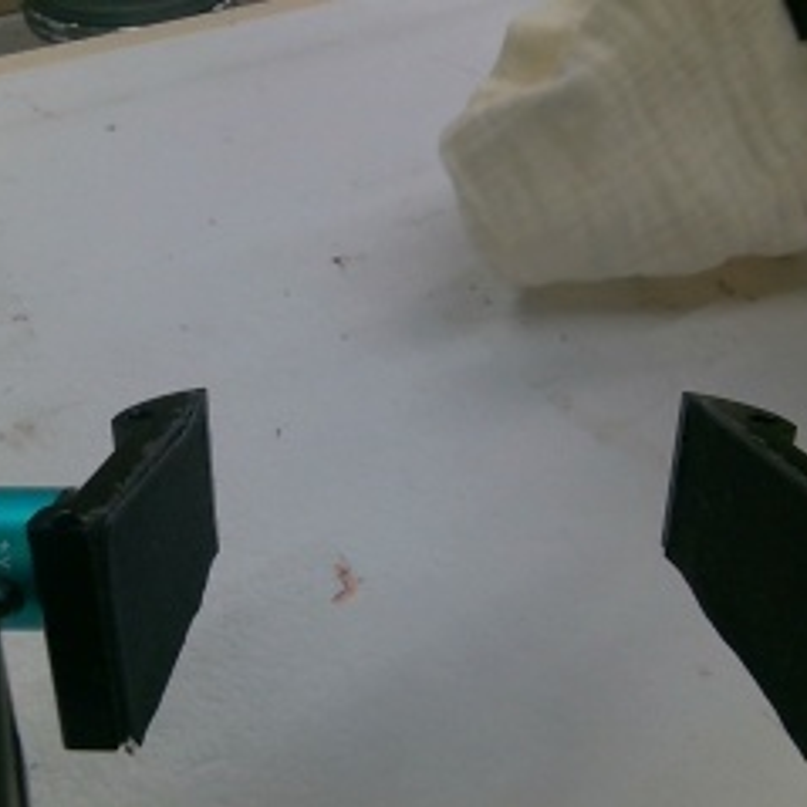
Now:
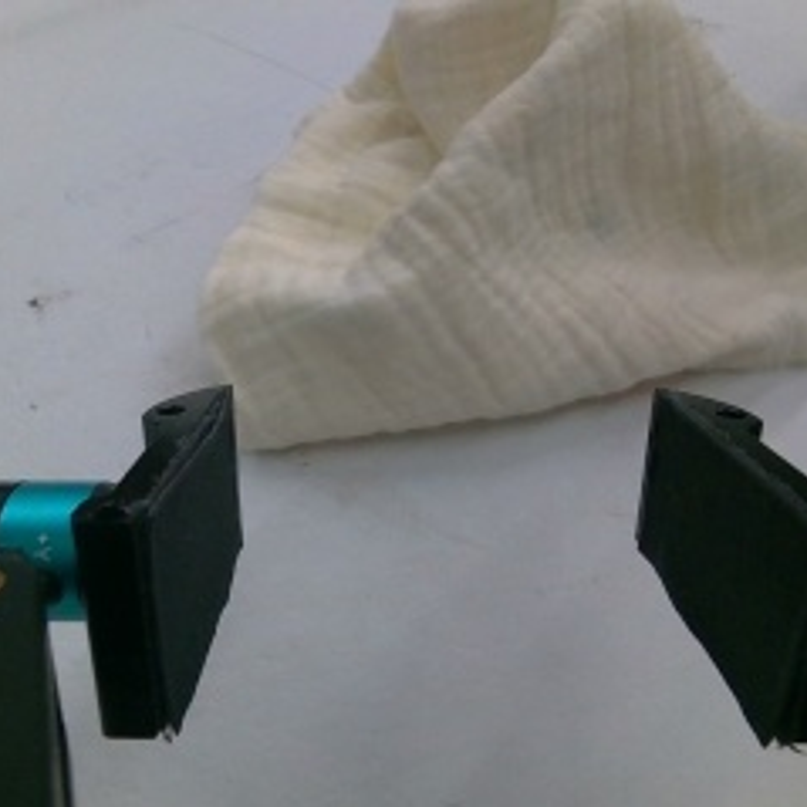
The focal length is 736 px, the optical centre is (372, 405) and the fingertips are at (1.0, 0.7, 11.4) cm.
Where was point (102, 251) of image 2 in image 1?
[386, 227]
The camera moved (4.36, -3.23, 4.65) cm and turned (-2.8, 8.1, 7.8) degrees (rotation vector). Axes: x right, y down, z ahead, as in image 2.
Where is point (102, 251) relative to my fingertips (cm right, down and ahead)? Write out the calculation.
Same point in image 1: (386, 227)
Lens distortion: small
With the camera's turn undone = (386, 227) rotated by (2.8, -8.1, -7.8) degrees = (254, 193)
Disparity in x = 254 − 102 = 152 px
Pixels from centre = 254 − 372 = -118 px
Depth = (focal length × move right − pixels from centre × move ahead) / disparity = (736 × 4.36 − (-118) × 4.65) / 152 = (3208.96 − (-548.7)) / 152 = 3757.66 / 152 = 24.7 cm
Right of the camera = (x − centre x) × depth / focal length = (102 − 372) × 24.7 / 736 = -9.1 cm
Down from the camera = (y − centre y) × depth / focal length = (251 − 405) × 24.7 / 736 = -5.2 cm
Offset = (right, down, depth) − fingertips = (-9.1, -5.2, 24.7) − (1.0, 0.7, 11.4) = (-10.1, -5.9, 13.3) cm
Between the fingers? no
